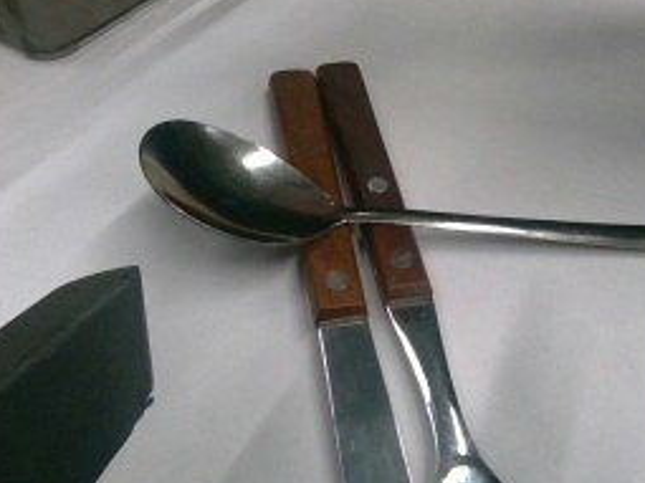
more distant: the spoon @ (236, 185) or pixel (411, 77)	pixel (411, 77)
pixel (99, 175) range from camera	17.3 centimeters
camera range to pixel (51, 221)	16.2 centimeters
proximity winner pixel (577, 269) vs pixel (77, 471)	pixel (77, 471)
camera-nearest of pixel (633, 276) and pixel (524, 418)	pixel (524, 418)
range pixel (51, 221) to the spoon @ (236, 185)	6.1 centimeters
